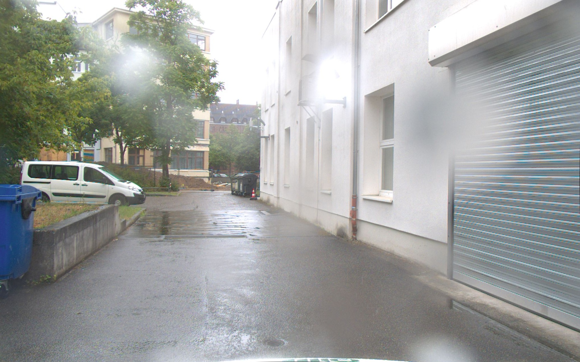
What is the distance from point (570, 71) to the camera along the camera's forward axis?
17.1ft

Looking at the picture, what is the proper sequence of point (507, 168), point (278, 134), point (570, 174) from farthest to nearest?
point (278, 134)
point (507, 168)
point (570, 174)

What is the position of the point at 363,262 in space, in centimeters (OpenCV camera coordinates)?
(124, 146, 879)

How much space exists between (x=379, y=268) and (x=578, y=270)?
3524 millimetres

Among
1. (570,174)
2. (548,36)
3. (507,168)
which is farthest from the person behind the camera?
(507,168)

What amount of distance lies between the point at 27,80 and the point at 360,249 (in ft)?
23.7

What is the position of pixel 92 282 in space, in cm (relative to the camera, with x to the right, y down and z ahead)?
(-280, 138, 676)

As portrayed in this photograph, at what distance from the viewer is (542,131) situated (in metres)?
5.70

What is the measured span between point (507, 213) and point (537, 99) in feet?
4.70

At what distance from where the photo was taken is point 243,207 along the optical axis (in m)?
21.6

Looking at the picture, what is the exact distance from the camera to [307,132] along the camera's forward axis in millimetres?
16663

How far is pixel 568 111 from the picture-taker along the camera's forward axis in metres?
5.29

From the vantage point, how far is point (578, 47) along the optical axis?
5.20m

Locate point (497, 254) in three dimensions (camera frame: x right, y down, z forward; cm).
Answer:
(272, 98, 653)

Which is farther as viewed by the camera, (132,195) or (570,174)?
(132,195)

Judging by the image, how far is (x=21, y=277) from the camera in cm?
639

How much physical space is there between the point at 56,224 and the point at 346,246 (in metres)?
5.89

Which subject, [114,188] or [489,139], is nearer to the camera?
[489,139]

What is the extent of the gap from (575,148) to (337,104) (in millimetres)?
8430

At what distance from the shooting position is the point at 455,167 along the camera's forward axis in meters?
7.60

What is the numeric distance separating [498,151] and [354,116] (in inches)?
227

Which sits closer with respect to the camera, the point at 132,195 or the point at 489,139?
the point at 489,139

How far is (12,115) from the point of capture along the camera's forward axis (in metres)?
11.1
